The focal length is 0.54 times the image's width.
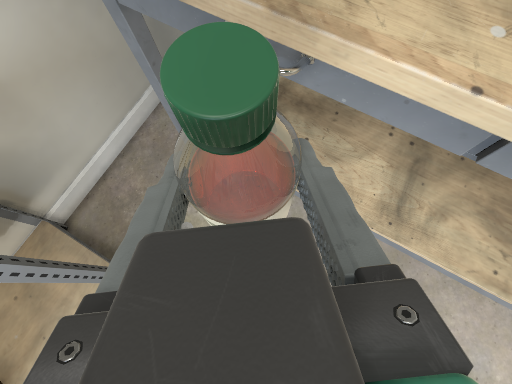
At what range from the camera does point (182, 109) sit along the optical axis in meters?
0.071

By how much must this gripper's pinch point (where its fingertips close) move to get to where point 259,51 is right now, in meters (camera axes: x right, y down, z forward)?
(0.010, -0.017, -0.092)

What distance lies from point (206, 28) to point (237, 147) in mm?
34

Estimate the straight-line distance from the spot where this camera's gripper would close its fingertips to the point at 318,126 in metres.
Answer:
0.854

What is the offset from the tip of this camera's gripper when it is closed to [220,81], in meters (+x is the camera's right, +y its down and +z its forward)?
(0.000, -0.008, -0.094)

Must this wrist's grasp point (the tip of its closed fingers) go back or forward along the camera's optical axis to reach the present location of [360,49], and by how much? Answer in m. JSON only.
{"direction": "forward", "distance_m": 0.112}

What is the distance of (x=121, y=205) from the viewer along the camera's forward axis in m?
1.161

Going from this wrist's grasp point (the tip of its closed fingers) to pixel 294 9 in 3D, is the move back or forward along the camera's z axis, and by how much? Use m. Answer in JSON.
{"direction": "forward", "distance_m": 0.128}

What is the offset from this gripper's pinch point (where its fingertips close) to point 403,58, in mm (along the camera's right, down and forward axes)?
(150, -108, 104)

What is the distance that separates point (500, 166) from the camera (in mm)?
386

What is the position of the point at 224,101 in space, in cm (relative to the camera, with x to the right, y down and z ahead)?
(-0.8, -2.3, 7.1)

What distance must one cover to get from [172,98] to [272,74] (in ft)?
0.086

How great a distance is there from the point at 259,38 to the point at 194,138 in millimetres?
33

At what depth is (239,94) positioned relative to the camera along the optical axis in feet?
0.234

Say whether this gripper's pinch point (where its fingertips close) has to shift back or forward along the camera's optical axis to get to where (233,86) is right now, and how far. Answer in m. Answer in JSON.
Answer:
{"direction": "back", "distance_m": 0.095}

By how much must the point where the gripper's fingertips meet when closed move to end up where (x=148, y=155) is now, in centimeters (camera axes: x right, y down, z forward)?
(-45.7, -13.8, 106.1)

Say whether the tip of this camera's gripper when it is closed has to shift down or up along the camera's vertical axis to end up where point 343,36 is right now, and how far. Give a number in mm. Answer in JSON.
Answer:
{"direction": "up", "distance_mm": 134}

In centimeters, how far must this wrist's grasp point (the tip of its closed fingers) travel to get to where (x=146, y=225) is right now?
7.7

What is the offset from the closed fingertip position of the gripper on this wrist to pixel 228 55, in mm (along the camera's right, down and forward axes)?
(2, -16, -92)

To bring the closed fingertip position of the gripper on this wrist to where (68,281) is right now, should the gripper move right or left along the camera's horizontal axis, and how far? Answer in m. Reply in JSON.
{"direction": "left", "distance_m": 0.462}
